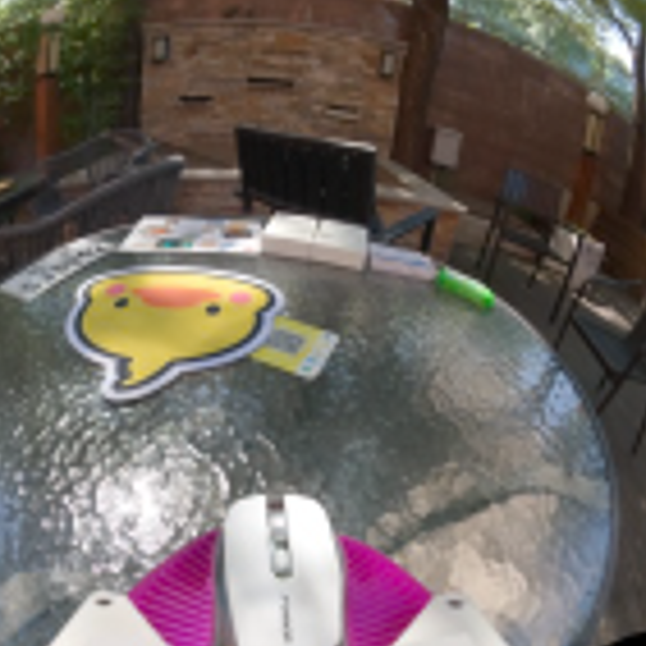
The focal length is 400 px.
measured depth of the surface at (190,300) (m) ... 0.44
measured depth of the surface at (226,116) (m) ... 3.61
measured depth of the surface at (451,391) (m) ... 0.38
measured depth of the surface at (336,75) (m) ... 3.50
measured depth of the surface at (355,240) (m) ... 0.61
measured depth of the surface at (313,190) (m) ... 1.10
